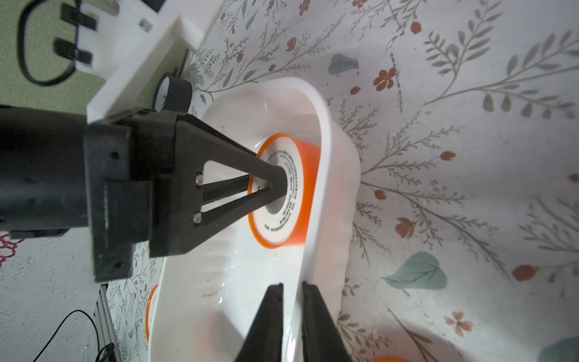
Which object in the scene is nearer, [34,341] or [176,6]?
[176,6]

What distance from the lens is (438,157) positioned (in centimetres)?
13.1

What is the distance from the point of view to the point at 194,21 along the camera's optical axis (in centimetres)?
10.5

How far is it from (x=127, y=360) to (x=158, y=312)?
13.11 inches

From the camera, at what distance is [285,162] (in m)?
0.15

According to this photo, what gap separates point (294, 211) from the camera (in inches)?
5.47

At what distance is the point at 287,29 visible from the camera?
0.25m

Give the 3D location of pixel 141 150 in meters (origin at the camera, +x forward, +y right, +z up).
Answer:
(0.097, -0.066, 0.013)

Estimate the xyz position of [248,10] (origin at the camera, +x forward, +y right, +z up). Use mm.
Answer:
(320, -61, 238)

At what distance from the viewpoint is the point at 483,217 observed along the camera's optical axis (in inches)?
4.46

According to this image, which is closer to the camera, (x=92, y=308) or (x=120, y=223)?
(x=120, y=223)

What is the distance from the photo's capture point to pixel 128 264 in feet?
0.32

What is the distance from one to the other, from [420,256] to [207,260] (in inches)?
7.75

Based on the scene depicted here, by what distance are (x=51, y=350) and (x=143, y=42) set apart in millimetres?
868

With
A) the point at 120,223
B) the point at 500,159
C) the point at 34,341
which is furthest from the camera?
the point at 34,341

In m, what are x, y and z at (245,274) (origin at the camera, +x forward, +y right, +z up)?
(0.228, -0.046, -0.090)

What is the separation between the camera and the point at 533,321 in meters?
0.10

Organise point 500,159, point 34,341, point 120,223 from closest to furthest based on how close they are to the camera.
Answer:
point 120,223
point 500,159
point 34,341

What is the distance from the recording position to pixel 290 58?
0.24m

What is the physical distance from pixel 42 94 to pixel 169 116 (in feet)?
1.37

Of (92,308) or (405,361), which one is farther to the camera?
(92,308)

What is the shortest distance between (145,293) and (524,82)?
1.778 ft

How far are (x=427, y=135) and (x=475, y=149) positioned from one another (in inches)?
1.00
